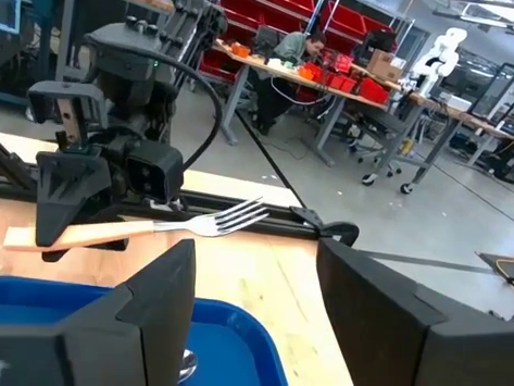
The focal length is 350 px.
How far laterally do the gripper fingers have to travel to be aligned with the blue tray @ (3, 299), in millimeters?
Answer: 230 millimeters left
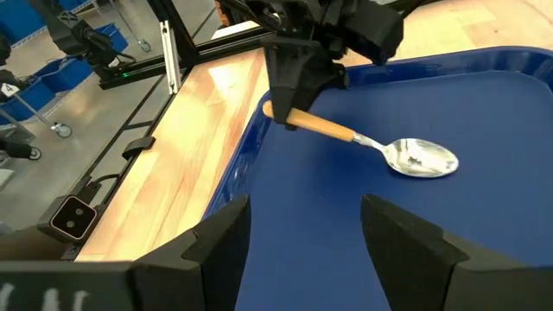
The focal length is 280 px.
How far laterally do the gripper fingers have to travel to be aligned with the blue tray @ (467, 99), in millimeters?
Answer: 203 millimeters right
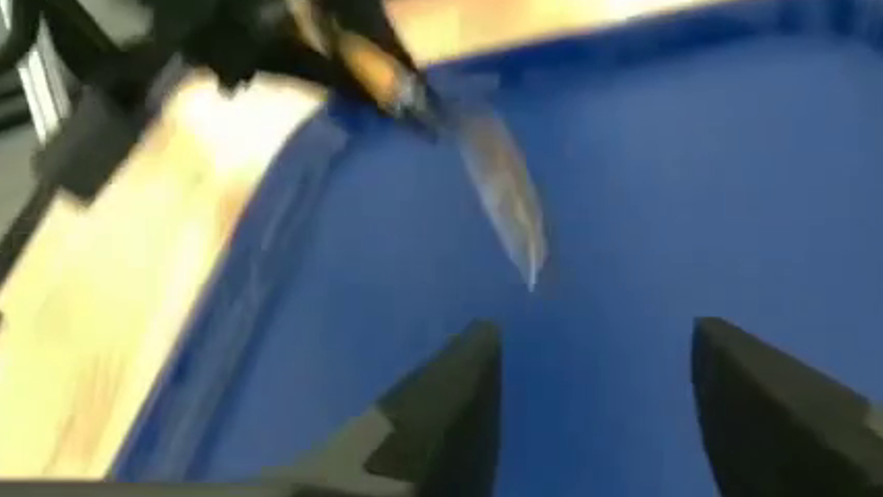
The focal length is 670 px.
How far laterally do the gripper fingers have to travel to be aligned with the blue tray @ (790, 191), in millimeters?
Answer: 99 millimeters right
